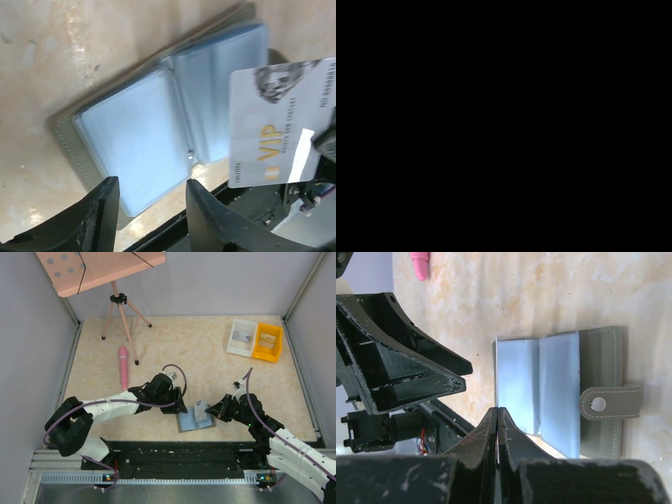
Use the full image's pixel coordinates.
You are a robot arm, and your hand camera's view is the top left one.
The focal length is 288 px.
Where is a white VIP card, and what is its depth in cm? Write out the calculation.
Location: (278, 119)
Edges: (229, 121), (330, 123)
Size in pixels = √((330 - 229)² + (123 - 121)²) = 101 px
Actual size ≈ 5.5 cm
Distance from the camera = focal length × actual size / size in pixels = 288 × 5.5 / 101 = 15.7 cm
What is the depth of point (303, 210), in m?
0.444
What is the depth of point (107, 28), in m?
0.150
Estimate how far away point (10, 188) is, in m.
0.156
